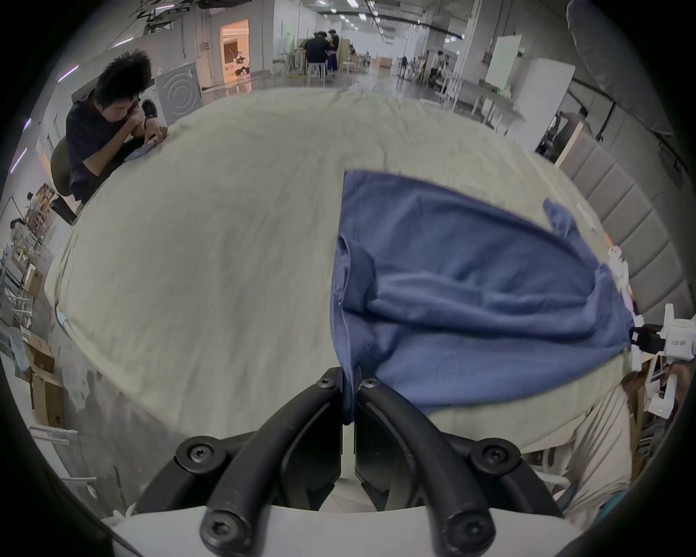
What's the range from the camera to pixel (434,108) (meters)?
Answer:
about 0.633 m
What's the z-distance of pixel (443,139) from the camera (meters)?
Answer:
about 0.404 m
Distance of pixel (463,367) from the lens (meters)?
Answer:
about 0.146 m
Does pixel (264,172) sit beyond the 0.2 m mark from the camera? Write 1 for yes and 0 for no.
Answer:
1
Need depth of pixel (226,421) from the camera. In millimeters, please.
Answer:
about 110 mm
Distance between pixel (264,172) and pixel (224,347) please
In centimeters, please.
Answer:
about 24.0 cm
